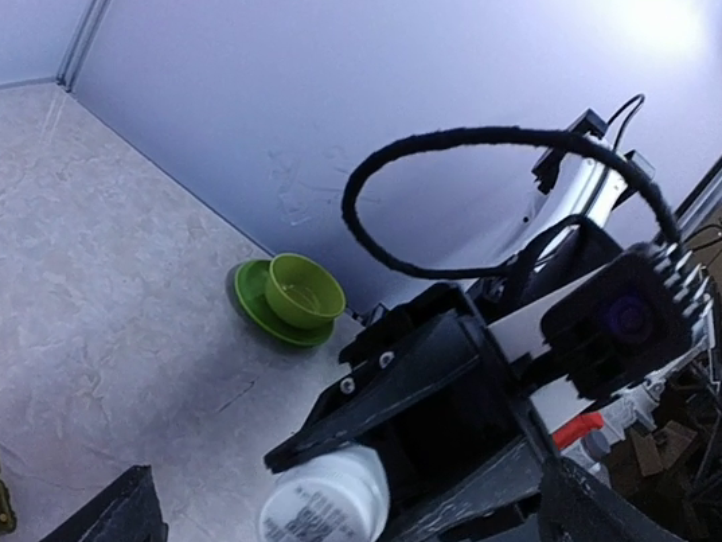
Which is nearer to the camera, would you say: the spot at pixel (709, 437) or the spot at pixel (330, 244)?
The spot at pixel (330, 244) is nearer the lens.
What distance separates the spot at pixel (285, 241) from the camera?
Close to 31.5in.
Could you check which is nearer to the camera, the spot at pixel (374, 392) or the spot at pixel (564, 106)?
Looks like the spot at pixel (374, 392).
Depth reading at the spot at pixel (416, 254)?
Looks like 29.9in.
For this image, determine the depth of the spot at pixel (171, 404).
16.4in, roughly.
